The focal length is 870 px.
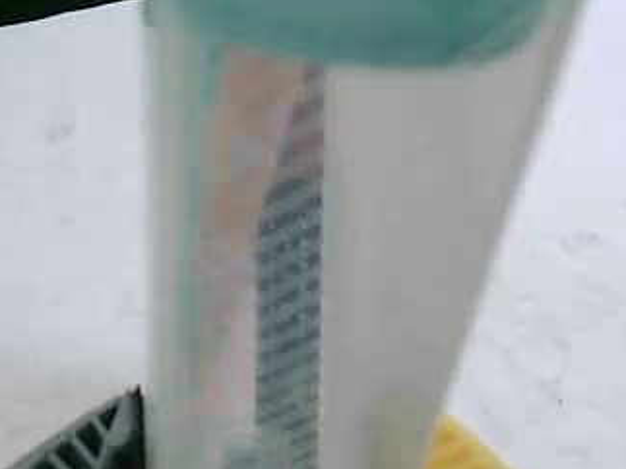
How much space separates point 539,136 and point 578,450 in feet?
0.581

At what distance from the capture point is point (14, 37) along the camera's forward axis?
1.548 ft

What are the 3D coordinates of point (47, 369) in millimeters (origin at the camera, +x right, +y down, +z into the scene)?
(-93, 47, 297)

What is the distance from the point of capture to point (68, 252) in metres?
0.343

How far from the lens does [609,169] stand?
409 millimetres

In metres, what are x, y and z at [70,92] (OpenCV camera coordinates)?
(-0.122, -0.072, 0.433)

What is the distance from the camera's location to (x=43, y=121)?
41.3cm

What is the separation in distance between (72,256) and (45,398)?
73mm

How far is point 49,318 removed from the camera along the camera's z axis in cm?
31.5

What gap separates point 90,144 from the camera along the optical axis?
400 mm

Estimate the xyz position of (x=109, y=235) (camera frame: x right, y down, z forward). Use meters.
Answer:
(-0.083, 0.000, 0.353)

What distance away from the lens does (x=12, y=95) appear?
0.428 m

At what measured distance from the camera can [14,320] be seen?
1.028 feet

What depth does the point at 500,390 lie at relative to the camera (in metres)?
0.304
